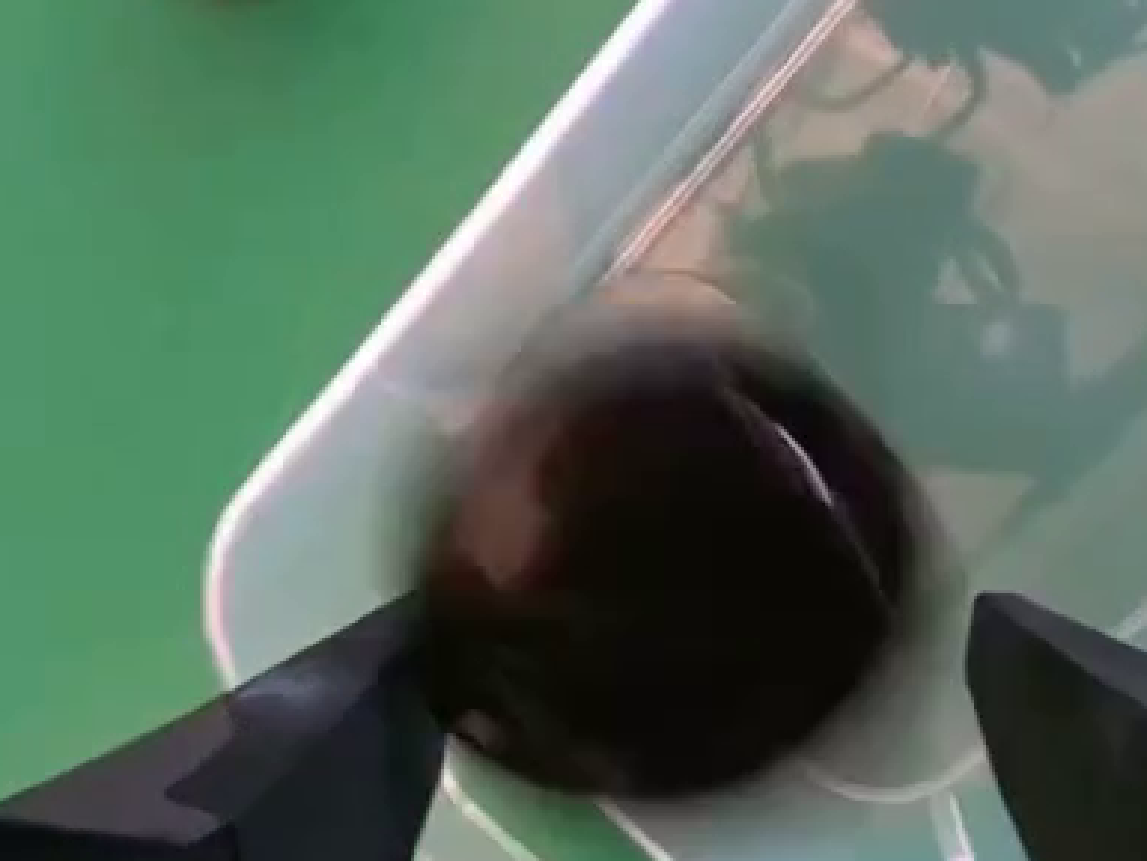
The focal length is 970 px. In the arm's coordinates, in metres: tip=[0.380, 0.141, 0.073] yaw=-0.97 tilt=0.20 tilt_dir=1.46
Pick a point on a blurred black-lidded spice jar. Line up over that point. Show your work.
Blurred black-lidded spice jar: at (662, 567)
Where the gripper would land: (714, 637)
Gap right in the image ≈ -0.004 m
Gap up in the image ≈ 0.014 m
Image right, in the arm's axes = (cos(yaw), sin(yaw)) = (cos(-0.97), sin(-0.97)) = (0.565, -0.825)
Image up, in the arm's axes = (-sin(yaw), cos(yaw)) = (0.825, 0.565)
Move = gap right * image right + gap up * image up = -0.004 * (0.565, -0.825) + 0.014 * (0.825, 0.565) = (0.009, 0.011) m
Target = tip + move = (0.380, 0.141) + (0.009, 0.011) = (0.389, 0.152) m
Length of the move = sqrt(0.009^2 + 0.011^2) = 0.014 m
Lined up to begin with (within 0.02 m)? 0.014 < 0.02, so yes
